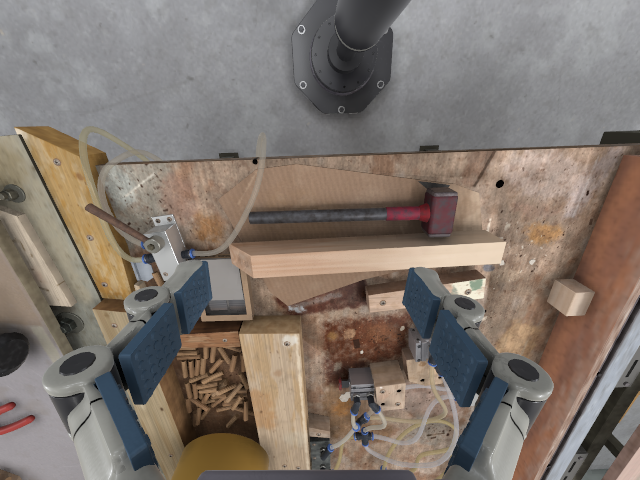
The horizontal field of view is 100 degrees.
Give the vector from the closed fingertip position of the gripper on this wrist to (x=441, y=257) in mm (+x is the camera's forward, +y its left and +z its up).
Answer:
(249, -181, -2)

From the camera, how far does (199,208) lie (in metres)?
0.41

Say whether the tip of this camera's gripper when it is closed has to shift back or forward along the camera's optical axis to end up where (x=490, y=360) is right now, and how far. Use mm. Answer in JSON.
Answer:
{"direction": "back", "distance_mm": 49}

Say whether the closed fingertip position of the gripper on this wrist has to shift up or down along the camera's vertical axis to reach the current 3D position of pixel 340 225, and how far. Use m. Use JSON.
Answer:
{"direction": "up", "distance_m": 0.046}

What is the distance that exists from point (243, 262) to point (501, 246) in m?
0.37

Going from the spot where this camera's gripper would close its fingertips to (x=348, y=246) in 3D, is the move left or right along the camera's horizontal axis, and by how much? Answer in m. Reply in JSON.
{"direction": "right", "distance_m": 0.046}

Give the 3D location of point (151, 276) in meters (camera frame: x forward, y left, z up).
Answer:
(0.450, 0.283, -0.061)

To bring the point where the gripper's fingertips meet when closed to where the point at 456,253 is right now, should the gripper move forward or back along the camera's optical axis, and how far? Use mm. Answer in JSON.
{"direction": "forward", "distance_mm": 248}

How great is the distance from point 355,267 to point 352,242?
3.8cm

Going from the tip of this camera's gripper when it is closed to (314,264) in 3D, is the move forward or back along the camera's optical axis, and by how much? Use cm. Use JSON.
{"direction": "forward", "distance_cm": 23.9}

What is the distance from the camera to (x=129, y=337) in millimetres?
87

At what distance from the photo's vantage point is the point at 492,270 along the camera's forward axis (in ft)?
1.53

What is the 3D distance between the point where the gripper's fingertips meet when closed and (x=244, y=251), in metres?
0.26

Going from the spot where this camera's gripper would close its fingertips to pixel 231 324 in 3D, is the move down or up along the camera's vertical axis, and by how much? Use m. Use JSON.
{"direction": "down", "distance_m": 0.126}

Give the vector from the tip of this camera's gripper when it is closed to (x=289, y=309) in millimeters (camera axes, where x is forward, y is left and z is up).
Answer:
(349, 50, -104)

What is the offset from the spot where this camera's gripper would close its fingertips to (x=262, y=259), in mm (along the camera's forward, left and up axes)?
(230, 74, -4)

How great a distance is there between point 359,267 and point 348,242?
0.04 meters

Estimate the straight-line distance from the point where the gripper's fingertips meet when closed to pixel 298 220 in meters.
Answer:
0.26

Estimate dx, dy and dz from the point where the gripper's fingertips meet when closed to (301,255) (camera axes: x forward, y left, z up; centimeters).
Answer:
(23.2, 2.0, 0.2)

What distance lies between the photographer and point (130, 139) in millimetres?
1084
